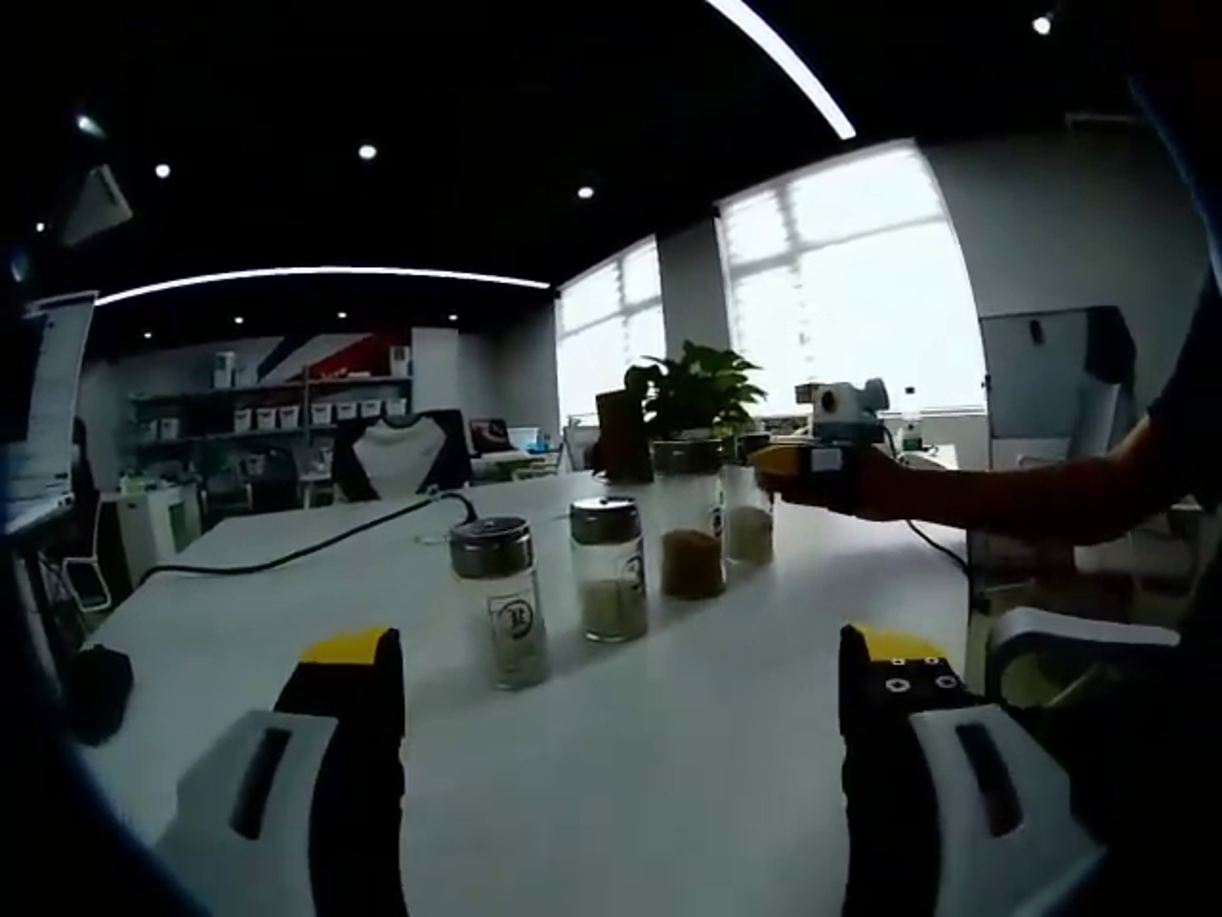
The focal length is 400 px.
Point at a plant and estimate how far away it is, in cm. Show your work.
Location: (701, 390)
Edges: (634, 397), (747, 377)
Apparent span = √((747 - 634)² + (397 - 377)²) = 115 px
True span ≈ 30.9 cm
Distance = focal length · true span / apparent span = 400 · 30.9 / 115 = 107.5 cm
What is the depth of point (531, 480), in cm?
122.4
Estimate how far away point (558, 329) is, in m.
4.382
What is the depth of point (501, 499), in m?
0.889
